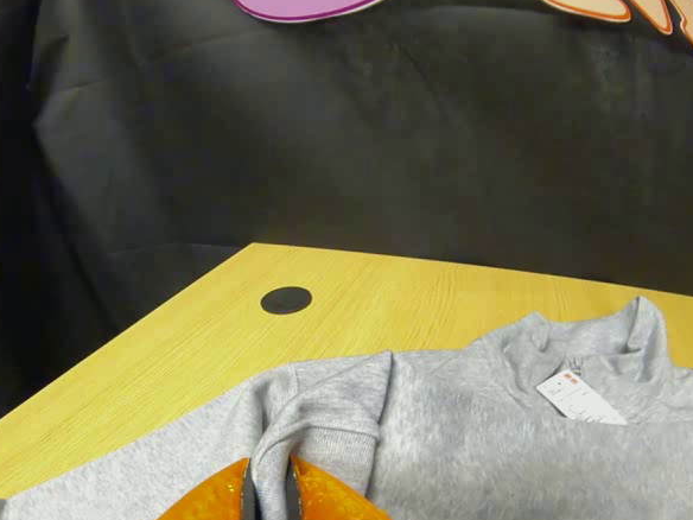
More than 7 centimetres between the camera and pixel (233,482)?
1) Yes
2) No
1
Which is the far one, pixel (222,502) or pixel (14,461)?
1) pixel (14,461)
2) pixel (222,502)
1
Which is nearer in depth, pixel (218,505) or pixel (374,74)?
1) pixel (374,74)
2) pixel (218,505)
2
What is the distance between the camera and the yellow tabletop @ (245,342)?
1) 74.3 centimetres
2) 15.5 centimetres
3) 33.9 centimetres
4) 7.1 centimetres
3
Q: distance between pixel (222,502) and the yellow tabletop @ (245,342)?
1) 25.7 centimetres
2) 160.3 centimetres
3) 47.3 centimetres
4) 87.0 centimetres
1
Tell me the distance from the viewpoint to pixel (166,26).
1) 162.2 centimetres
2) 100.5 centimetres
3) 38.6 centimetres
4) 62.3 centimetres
3
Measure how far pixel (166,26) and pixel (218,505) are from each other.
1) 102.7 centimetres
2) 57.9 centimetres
2
